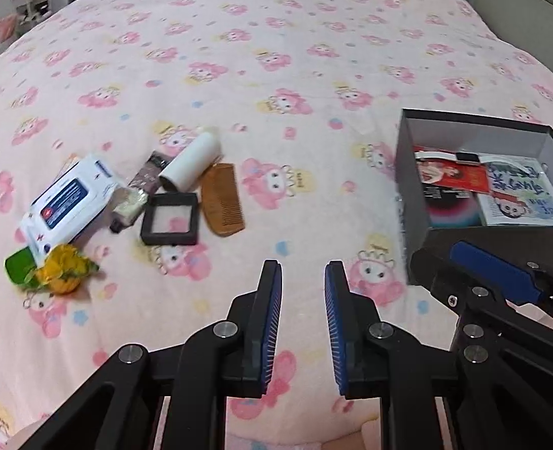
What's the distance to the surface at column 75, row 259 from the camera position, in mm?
It's roughly 312 mm from the lens.
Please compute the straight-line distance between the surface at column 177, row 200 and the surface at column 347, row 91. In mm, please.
Straight line: 415 mm.
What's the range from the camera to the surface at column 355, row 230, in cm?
I'd say 38.6 cm.
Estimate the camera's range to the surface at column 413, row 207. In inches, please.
Its depth is about 13.8 in.
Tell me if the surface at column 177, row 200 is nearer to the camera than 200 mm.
no
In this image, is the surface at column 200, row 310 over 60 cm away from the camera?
no
